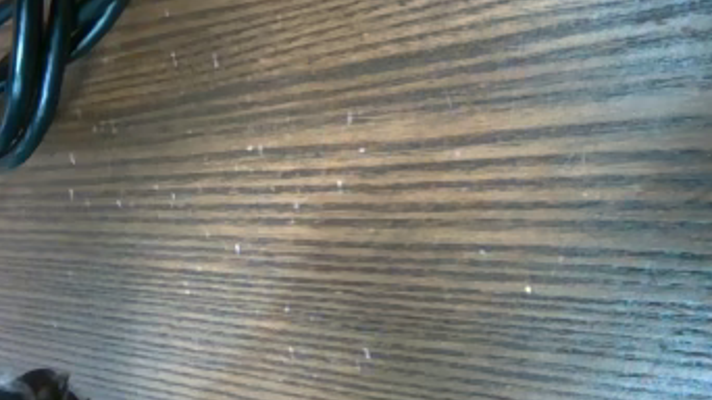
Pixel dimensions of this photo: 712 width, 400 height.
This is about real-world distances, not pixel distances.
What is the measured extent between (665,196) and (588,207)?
12mm

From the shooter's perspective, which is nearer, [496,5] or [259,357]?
[496,5]

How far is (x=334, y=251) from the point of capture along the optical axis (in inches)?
5.61

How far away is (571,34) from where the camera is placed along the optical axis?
100mm

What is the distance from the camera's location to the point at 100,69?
16.9 centimetres

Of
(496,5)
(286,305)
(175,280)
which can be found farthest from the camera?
(175,280)

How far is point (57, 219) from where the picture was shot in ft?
0.66

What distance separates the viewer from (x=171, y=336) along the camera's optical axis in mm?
186

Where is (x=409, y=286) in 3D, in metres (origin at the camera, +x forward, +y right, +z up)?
(0.134, 0.011, -0.017)

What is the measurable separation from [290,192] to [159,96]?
0.04m

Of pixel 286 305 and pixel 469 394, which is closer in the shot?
pixel 469 394

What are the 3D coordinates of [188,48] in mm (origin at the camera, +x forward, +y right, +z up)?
(149, -36, 33)

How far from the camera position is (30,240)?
0.701 feet

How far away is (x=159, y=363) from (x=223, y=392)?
0.02 metres

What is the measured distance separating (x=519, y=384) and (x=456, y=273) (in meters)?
0.02

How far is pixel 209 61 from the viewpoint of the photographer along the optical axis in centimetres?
14.7

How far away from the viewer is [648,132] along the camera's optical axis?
9.8 centimetres

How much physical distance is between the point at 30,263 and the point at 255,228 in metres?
0.10

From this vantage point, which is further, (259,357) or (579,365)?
(259,357)

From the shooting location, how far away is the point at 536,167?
0.11 metres

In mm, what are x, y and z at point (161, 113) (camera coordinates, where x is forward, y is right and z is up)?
(161, -45, 20)

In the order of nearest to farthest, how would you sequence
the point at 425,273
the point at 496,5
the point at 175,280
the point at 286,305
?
the point at 496,5, the point at 425,273, the point at 286,305, the point at 175,280

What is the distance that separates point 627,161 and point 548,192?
0.047 ft
